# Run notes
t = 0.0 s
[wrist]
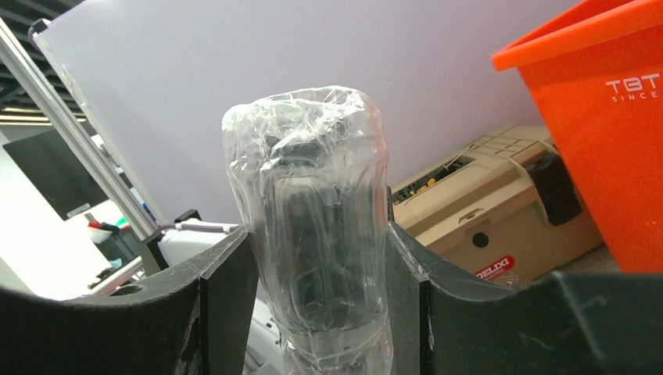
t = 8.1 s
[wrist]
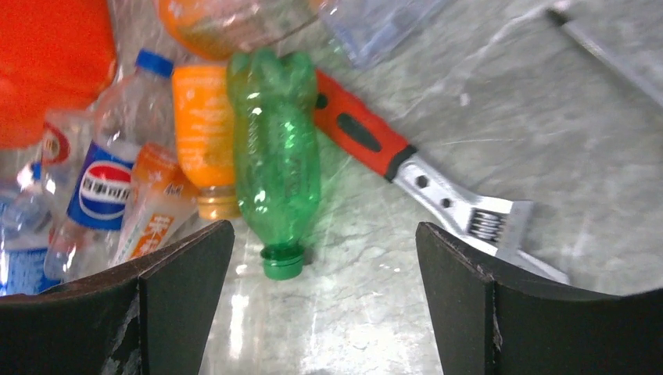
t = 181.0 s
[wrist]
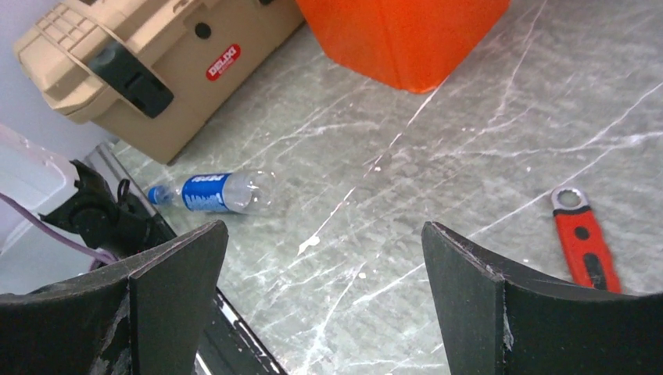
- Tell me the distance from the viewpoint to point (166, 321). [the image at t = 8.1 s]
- 9.2 cm.
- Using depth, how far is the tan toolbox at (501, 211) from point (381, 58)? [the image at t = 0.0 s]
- 38.6 cm.
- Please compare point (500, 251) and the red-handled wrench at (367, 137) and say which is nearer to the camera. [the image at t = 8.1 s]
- Point (500, 251).
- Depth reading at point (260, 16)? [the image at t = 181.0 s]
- 57.6 cm.
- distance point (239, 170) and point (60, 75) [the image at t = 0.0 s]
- 84.3 cm.
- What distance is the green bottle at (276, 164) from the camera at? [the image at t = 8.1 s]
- 22.0 cm.
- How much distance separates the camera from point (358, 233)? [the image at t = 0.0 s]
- 13.0 cm.
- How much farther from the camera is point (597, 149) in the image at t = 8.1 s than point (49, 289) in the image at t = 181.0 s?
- 11.7 cm.
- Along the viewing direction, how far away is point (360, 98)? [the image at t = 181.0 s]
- 52.4 cm.
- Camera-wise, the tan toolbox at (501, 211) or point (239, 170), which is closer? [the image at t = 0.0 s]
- Point (239, 170).
